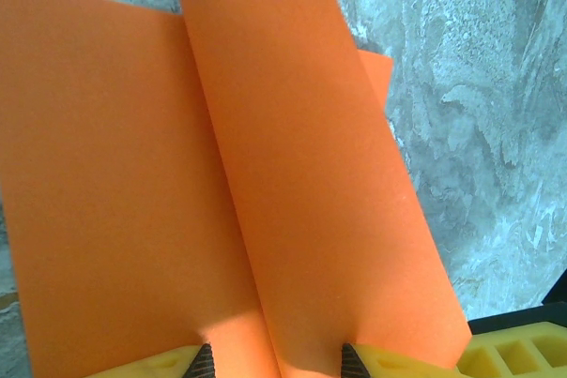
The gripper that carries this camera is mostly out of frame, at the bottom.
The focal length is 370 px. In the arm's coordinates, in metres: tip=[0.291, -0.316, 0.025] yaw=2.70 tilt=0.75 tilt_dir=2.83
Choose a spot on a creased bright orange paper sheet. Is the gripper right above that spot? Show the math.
Creased bright orange paper sheet: pixel (348, 269)
Spot straight below the gripper: (276, 364)
Error right in the picture ≈ 0.013 m
Error up in the picture ≈ 0.026 m
Picture right, in the arm's axes = (cos(yaw), sin(yaw)) = (cos(2.70), sin(2.70)) = (-0.904, 0.427)
Picture up, in the arm's axes = (-sin(yaw), cos(yaw)) = (-0.427, -0.904)
Move = error right · picture right + error up · picture up = 0.013 · (-0.904, 0.427) + 0.026 · (-0.427, -0.904) = (-0.023, -0.018) m
Goal = tip + move = (0.291, -0.316) + (-0.023, -0.018) = (0.268, -0.334) m
Length of the move = √((-0.023)² + (-0.018)²) = 0.029 m
Lined up (within 0.02 m)? 0.029 ≥ 0.02, so no
